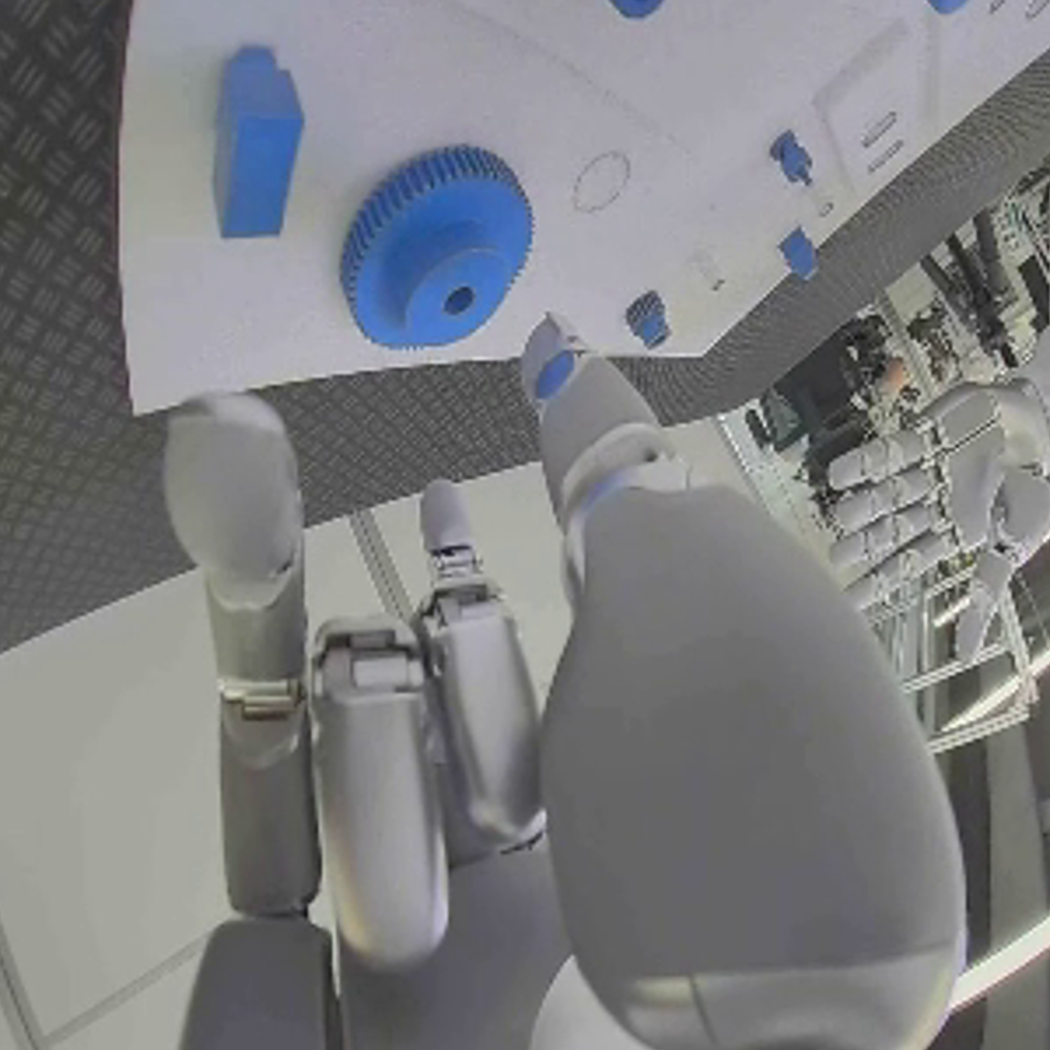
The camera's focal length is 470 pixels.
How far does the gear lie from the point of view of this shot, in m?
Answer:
Roughly 0.112 m.
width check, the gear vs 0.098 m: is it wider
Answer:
No
